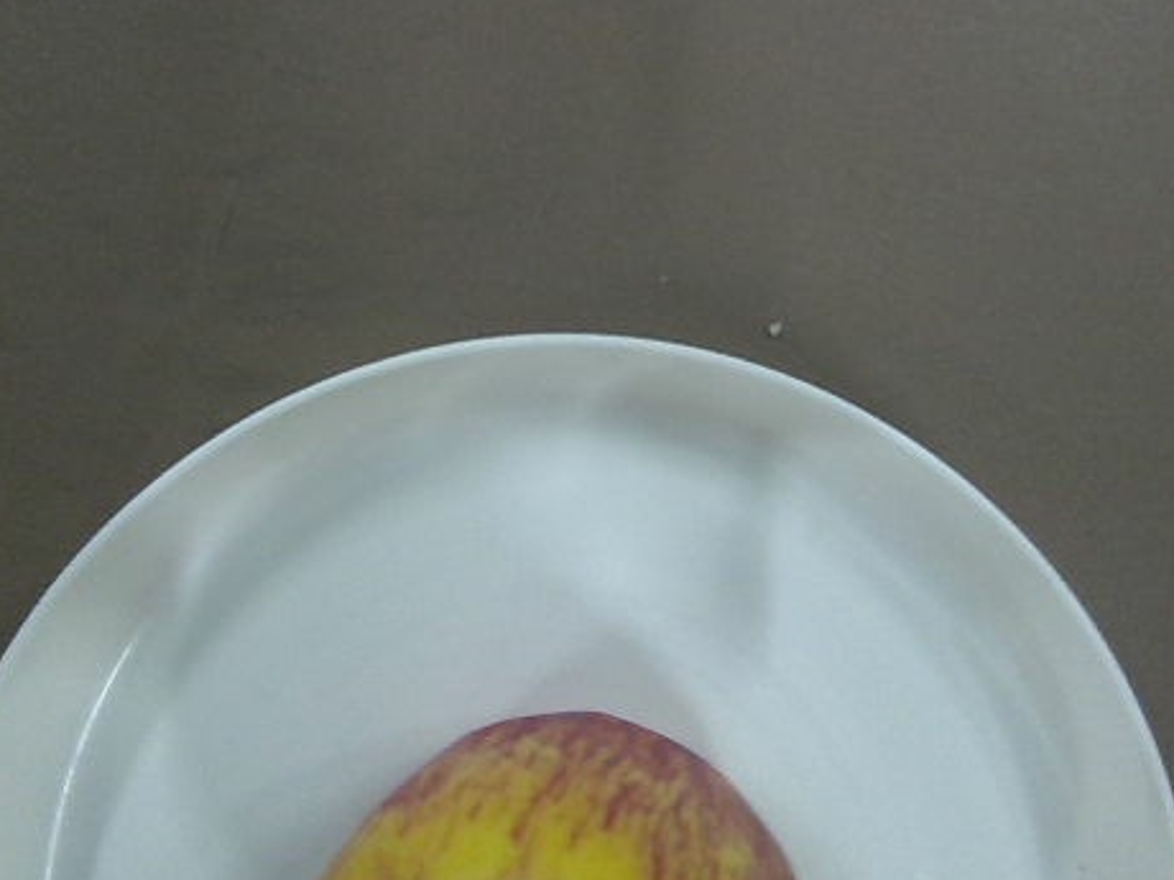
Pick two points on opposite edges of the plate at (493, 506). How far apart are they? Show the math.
Physical size ≈ 15.3 cm
Opposite edges: (34, 610), (1083, 610)
Size in pixels = 1083 - 34 = 1049 px
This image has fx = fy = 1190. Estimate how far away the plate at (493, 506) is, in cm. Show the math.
Depth = focal length * physical size / size in pixels = 1190 * 15.3 / 1049 = 17.4 cm
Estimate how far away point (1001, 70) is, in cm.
20.1
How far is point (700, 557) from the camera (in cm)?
18.8
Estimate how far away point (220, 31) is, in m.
0.20
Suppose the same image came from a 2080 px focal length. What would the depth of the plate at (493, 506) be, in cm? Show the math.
Depth = focal length * physical size / size in pixels = 2080 * 15.3 / 1049 = 30.3 cm
